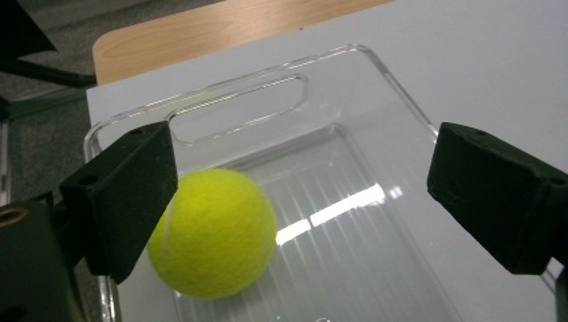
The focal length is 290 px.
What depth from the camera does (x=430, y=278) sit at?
0.17m

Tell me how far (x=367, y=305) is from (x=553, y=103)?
0.23 meters

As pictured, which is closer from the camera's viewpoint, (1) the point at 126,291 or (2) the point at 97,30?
(1) the point at 126,291

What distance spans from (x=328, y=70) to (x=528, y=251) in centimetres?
13.4

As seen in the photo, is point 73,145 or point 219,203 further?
point 73,145

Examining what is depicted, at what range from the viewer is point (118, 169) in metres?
0.07

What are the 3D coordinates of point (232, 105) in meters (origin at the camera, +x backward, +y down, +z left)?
(-0.234, -0.045, 0.041)

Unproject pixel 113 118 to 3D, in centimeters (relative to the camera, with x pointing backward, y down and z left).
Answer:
(-14.3, -2.1, 8.5)

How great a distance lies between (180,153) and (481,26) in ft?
0.99

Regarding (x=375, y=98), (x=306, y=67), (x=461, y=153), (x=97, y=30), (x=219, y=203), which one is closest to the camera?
(x=461, y=153)

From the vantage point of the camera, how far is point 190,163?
0.21 m

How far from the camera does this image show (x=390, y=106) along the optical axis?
23.1 cm

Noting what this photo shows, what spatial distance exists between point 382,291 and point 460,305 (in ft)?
0.15

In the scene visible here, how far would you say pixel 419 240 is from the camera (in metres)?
0.18

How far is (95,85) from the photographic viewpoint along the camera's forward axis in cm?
111.1

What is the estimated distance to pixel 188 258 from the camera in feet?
0.40

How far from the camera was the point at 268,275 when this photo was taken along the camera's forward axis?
17.2cm

